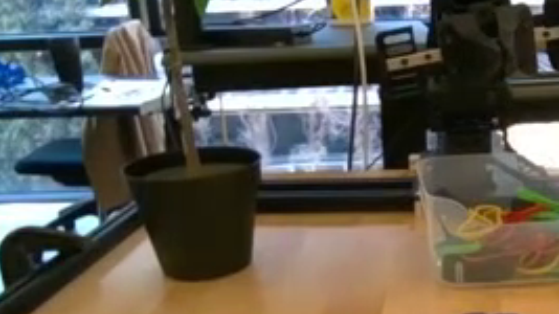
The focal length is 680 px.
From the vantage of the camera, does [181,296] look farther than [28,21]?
No

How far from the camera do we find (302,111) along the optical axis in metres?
3.300

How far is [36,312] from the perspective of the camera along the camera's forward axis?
600mm

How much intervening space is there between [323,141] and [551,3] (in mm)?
2761

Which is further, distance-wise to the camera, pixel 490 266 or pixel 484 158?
pixel 484 158

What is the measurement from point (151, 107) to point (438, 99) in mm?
1628

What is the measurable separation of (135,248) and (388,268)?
0.894 ft

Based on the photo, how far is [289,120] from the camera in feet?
10.913

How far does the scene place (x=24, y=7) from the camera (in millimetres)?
3671

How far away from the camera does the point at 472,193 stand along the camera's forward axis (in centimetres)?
64.9

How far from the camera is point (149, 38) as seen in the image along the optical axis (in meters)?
2.499

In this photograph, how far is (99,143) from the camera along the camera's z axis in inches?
113.74

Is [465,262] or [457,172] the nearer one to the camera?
[465,262]

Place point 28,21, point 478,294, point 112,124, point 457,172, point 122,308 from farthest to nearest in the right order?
1. point 28,21
2. point 112,124
3. point 457,172
4. point 122,308
5. point 478,294

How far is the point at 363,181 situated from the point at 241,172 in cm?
25.6

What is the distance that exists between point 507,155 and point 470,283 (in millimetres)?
173

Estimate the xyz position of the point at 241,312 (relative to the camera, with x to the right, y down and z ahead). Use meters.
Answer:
(-0.029, 0.126, 0.555)

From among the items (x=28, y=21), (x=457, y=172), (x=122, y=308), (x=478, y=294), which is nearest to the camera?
(x=478, y=294)

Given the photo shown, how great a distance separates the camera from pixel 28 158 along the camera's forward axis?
3.310m

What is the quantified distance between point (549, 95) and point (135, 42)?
1.693m

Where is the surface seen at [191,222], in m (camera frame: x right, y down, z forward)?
(-0.072, 0.057, 0.605)

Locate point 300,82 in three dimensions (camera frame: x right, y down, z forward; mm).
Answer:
(42, -130, 1240)

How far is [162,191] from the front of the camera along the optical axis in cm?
59.8
